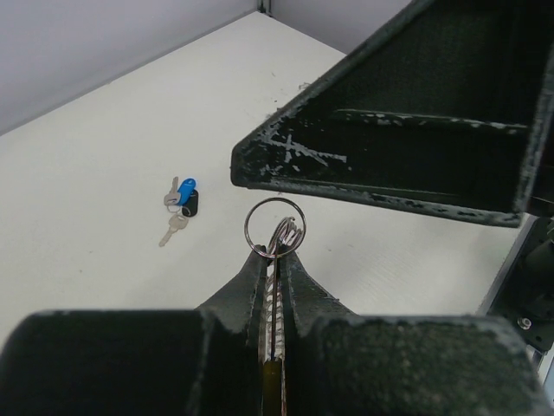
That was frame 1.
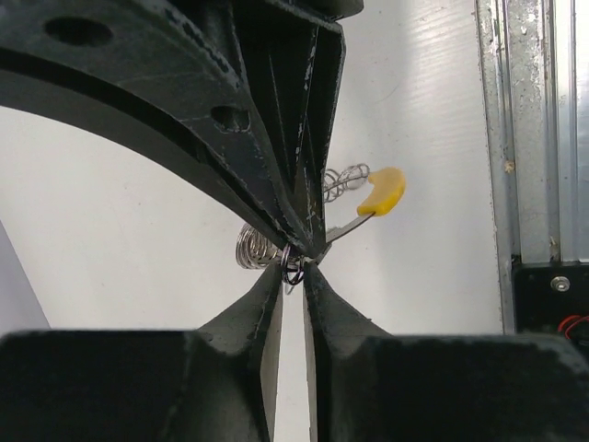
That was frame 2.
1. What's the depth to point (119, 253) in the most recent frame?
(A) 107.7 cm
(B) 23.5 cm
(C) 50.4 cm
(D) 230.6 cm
(C)
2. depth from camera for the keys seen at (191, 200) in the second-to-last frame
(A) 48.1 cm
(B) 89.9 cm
(A)
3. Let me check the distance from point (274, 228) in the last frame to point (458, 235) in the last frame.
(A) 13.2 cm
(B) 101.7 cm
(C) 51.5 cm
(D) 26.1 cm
(D)
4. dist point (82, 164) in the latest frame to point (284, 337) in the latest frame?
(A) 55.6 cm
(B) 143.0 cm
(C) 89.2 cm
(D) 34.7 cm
(D)
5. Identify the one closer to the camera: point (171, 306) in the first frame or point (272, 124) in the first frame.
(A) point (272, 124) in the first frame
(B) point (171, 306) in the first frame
(A)
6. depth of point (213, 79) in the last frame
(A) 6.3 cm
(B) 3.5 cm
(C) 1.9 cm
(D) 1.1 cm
(A)
